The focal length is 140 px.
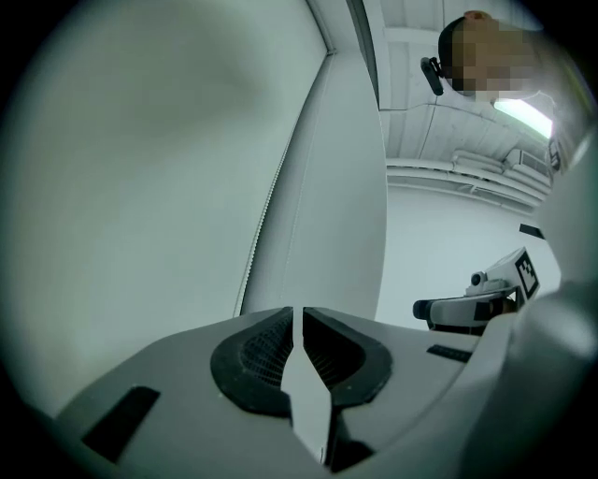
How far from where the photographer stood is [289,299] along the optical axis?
0.242 metres

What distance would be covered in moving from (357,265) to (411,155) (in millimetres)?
2129

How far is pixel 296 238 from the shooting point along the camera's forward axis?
268 mm

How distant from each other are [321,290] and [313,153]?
0.301 m

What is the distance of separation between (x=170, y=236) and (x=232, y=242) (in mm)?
93

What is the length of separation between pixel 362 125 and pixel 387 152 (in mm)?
1718

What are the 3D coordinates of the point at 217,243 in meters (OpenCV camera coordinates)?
(-0.116, 0.007, 0.183)

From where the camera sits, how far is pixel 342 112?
1.025 ft

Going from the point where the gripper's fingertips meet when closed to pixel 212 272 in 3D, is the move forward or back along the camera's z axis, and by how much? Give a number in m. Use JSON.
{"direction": "forward", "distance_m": 0.069}

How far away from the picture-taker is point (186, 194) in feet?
0.435

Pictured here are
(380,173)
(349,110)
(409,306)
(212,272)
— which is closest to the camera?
(212,272)

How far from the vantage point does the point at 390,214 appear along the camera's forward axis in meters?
1.600

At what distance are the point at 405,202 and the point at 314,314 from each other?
207.1cm

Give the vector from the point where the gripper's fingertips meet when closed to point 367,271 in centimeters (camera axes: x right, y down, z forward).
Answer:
(9.8, -0.2, 9.4)

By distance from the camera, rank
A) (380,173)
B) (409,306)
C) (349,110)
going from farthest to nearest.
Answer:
(409,306)
(349,110)
(380,173)

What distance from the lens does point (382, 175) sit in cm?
22.9

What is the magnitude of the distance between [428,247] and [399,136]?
4.417ft

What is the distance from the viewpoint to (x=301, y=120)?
0.371 meters

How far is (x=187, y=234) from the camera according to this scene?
141 mm

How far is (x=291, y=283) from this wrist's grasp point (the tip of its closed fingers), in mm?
144

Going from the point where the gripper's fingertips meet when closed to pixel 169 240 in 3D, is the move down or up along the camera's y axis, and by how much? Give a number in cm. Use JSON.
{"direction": "up", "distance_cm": 5.1}

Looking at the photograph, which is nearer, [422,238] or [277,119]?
[277,119]

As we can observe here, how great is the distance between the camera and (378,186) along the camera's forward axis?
228mm

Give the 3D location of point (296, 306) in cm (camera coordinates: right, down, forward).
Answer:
(-0.5, 11.8, 23.3)

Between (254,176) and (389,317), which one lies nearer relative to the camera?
(254,176)

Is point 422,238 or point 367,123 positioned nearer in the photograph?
point 367,123

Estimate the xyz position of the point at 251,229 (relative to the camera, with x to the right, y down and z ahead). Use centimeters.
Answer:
(-8.5, -1.6, 24.5)
